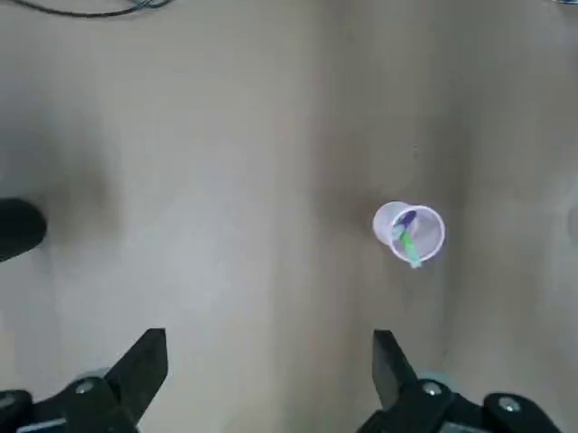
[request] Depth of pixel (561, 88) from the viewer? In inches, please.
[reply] approximately 24.3 inches
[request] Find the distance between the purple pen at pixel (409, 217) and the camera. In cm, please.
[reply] approximately 59.1 centimeters
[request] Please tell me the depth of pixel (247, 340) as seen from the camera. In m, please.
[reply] approximately 0.658 meters
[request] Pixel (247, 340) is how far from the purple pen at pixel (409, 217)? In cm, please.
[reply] approximately 37.1 centimeters
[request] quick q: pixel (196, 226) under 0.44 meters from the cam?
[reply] no
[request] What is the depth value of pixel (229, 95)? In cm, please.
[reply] approximately 58.2 centimeters
